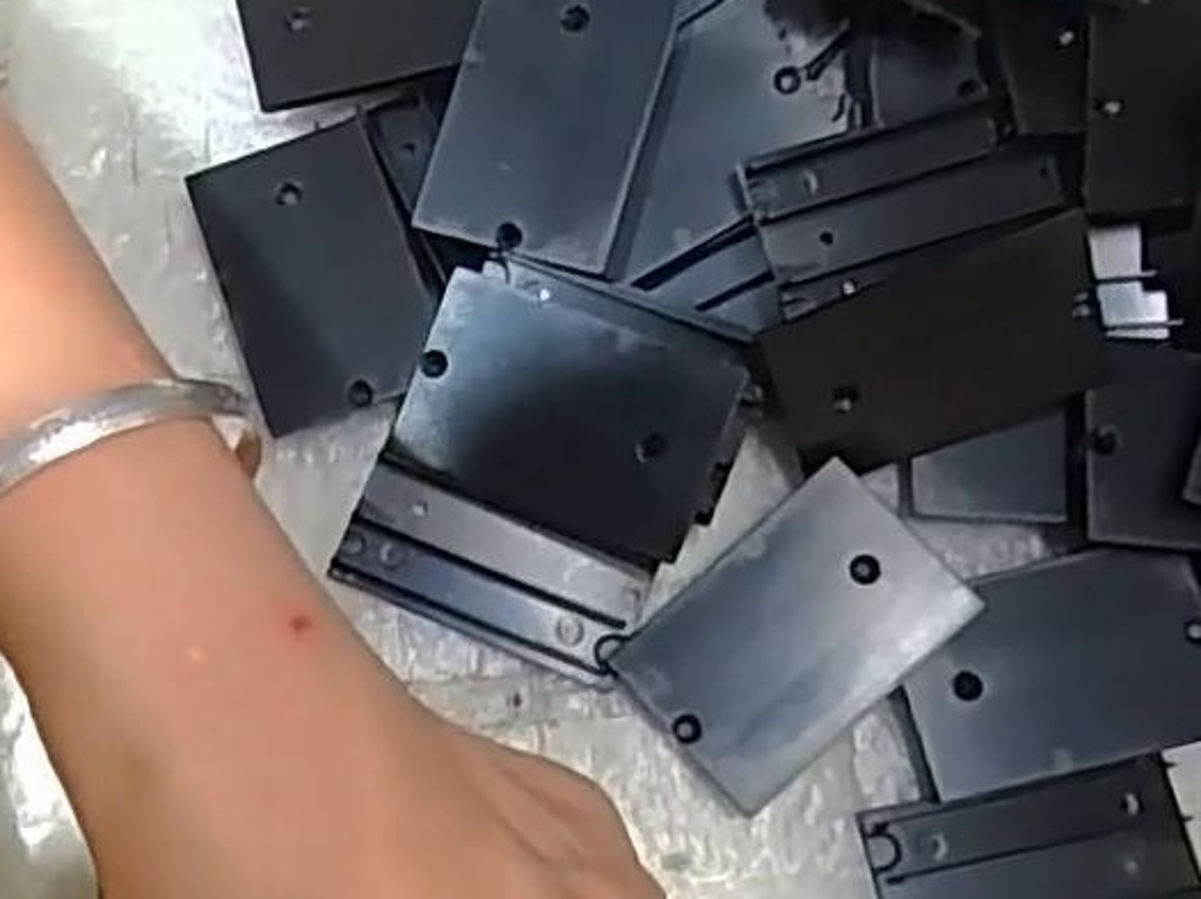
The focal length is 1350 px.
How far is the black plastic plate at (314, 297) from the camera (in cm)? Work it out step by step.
Endpoints: (281, 144), (370, 410)
True size ≈ 5.3 cm
Apparent size = √((370 - 281)² + (410 - 144)²) = 280 px
Distance = focal length · true size / apparent size = 1350 · 5.3 / 280 = 25.6 cm
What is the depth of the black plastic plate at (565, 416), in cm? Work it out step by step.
Endpoints: (423, 353), (726, 474)
True size ≈ 5.9 cm
Apparent size = √((726 - 423)² + (474 - 353)²) = 326 px
Distance = focal length · true size / apparent size = 1350 · 5.9 / 326 = 24.4 cm
